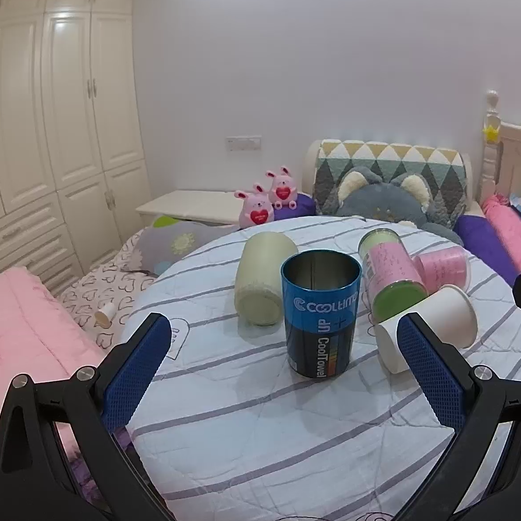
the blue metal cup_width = 60 millimeters
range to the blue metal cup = 201 millimeters
